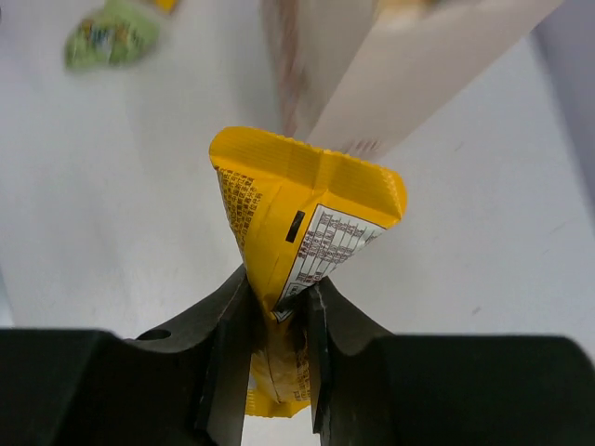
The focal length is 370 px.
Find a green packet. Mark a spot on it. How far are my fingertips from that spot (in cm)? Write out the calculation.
Where the fingertips would meet: pixel (282, 269), depth ≈ 14.9 cm
Green packet: pixel (114, 36), depth ≈ 36.9 cm
Ahead = object depth - fingertip depth = 36.9 - 14.9 = 22.0 cm
Right of the fingertips ≈ -18.1 cm
Down from the fingertips ≈ -21.3 cm
Distance = √(ahead² + right² + down²) = √(22.0² + (-18.1)² + (-21.3)²) = 35.6 cm
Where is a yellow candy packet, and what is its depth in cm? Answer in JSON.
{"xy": [307, 204], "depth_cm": 10.4}
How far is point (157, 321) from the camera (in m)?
0.369
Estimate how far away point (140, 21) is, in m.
0.379
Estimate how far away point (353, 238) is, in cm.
10.8
